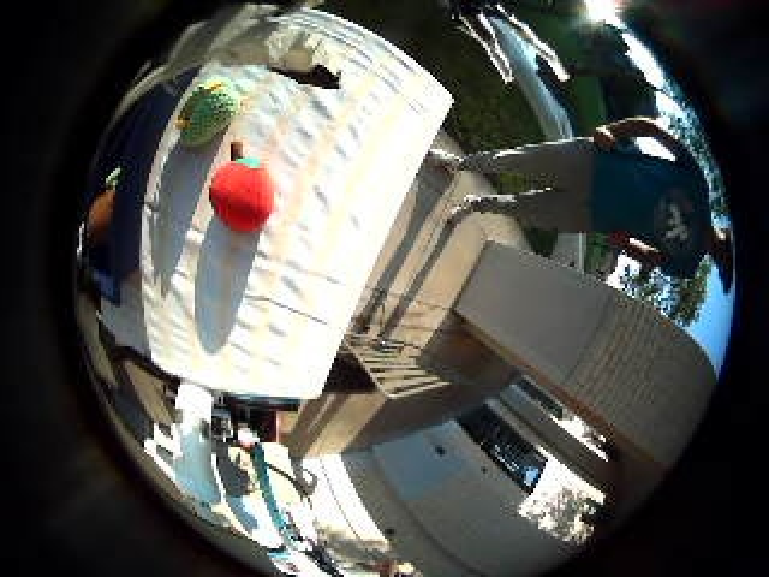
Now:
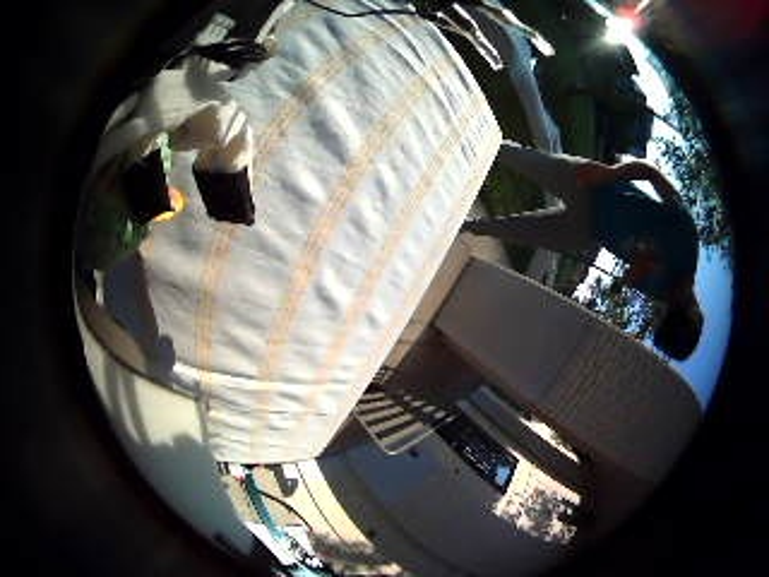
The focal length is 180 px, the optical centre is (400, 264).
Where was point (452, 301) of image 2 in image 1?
[472, 285]
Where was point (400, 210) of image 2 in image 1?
[367, 143]
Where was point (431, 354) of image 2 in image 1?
[456, 341]
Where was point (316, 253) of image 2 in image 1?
[316, 165]
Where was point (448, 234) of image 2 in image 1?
[411, 163]
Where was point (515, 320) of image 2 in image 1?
[536, 299]
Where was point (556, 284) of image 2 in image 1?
[583, 272]
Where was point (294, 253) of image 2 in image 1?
[303, 164]
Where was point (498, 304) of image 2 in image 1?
[518, 284]
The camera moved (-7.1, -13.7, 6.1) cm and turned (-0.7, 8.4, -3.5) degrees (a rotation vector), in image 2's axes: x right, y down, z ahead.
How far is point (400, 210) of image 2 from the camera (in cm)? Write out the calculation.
Same point in image 1: (367, 143)
Lens distortion: too large to triangulate
Depth ≈ 16.3 cm
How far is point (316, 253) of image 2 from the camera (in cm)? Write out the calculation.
Same point in image 1: (316, 165)
Lens distortion: too large to triangulate
Depth ≈ 13.1 cm
